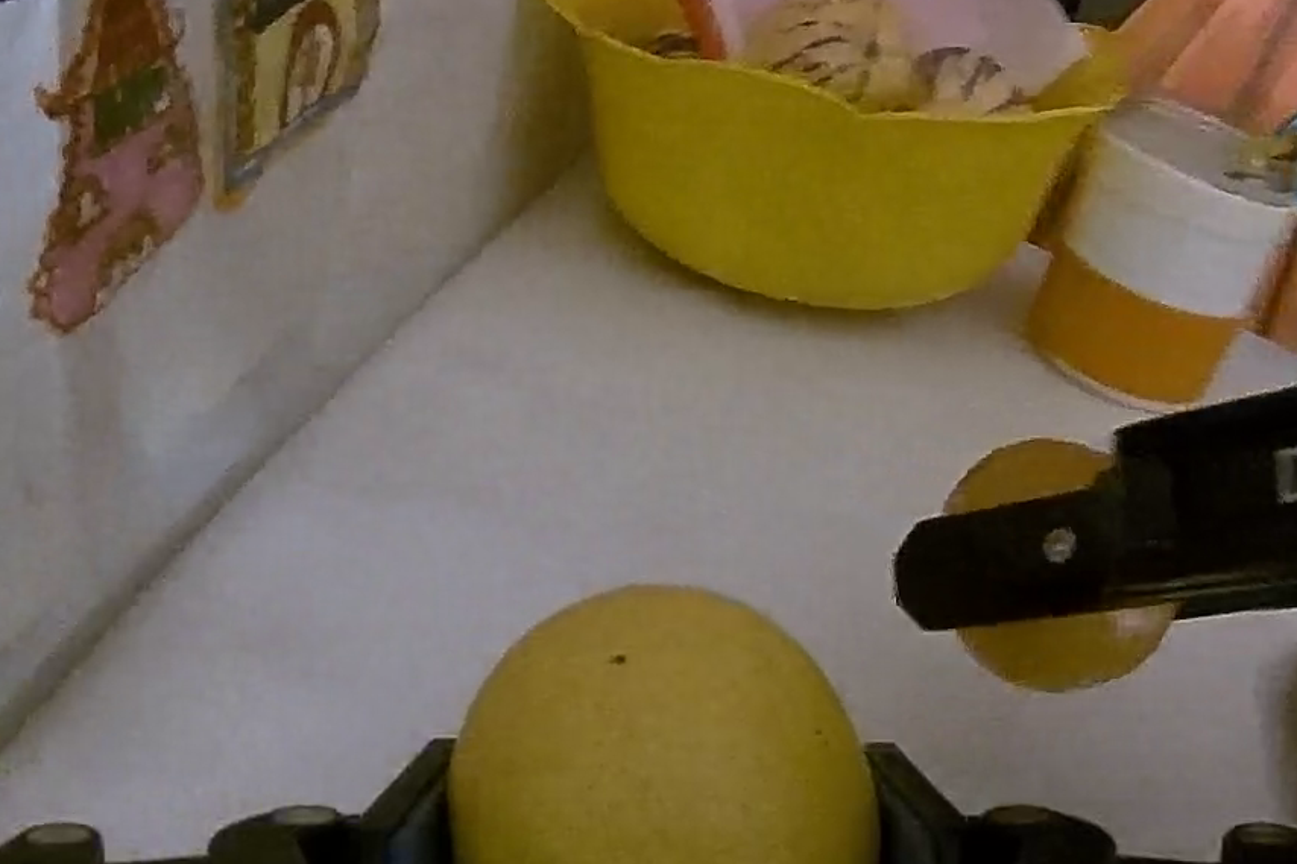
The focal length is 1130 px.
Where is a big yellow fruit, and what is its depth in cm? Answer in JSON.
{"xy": [664, 814], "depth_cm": 11.1}
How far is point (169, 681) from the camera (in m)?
0.21
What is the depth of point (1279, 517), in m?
0.10
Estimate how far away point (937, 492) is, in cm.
32.0
